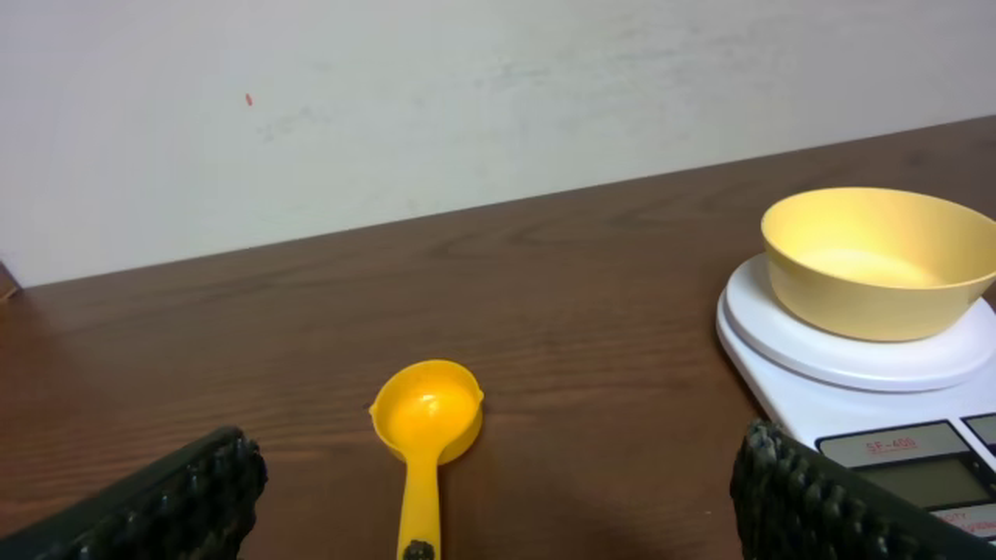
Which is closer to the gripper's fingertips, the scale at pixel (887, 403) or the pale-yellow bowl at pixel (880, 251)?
the scale
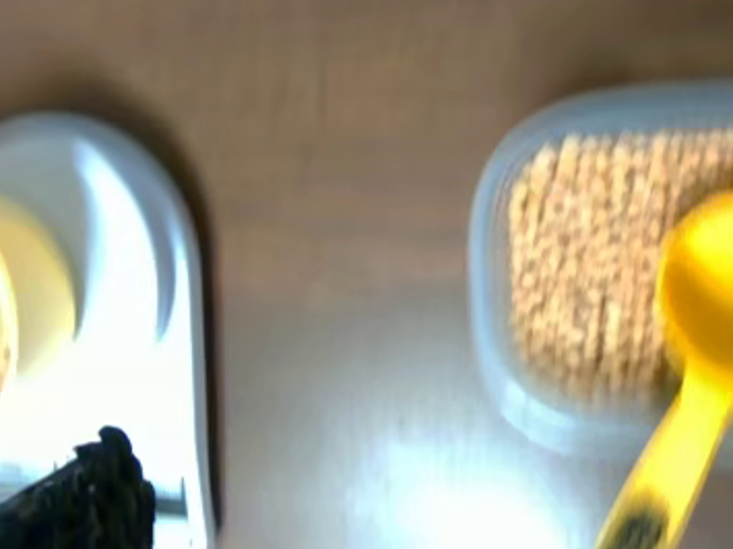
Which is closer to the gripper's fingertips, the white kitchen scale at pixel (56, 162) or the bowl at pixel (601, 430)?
the bowl
